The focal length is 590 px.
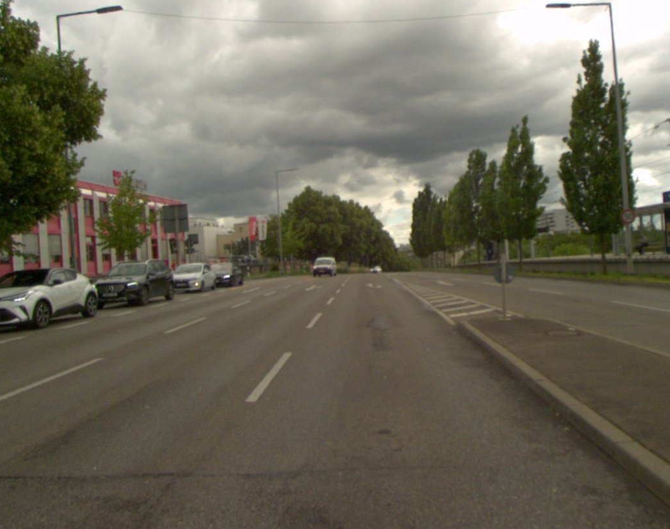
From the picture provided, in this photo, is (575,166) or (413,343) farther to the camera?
(575,166)

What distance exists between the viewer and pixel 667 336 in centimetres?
1004

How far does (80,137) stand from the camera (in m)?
18.6

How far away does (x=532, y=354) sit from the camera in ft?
26.6

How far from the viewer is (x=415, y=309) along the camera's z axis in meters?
16.2

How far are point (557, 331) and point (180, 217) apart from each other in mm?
30458

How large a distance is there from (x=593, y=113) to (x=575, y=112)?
0.97 metres

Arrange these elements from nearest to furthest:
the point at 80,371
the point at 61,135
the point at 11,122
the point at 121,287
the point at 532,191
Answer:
the point at 80,371
the point at 11,122
the point at 61,135
the point at 121,287
the point at 532,191

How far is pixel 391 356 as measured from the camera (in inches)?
363

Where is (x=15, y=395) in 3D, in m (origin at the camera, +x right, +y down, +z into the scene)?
(-4.04, 1.67, 7.76)

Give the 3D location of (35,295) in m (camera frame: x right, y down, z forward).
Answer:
(-7.26, 0.76, 14.86)

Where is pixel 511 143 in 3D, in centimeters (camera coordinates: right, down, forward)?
(1138, -772, 3666)

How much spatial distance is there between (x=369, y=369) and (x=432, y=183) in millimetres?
69249

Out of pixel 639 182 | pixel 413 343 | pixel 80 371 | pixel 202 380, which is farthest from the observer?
pixel 639 182

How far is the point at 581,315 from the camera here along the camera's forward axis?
521 inches

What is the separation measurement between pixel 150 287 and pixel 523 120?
25939 millimetres

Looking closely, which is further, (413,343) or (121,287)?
(121,287)

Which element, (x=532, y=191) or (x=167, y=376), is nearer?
(x=167, y=376)

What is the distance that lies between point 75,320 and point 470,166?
1454 inches

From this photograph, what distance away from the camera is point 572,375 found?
6746 millimetres

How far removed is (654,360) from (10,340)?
13109 millimetres

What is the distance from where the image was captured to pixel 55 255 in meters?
40.8

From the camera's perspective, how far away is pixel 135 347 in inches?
448
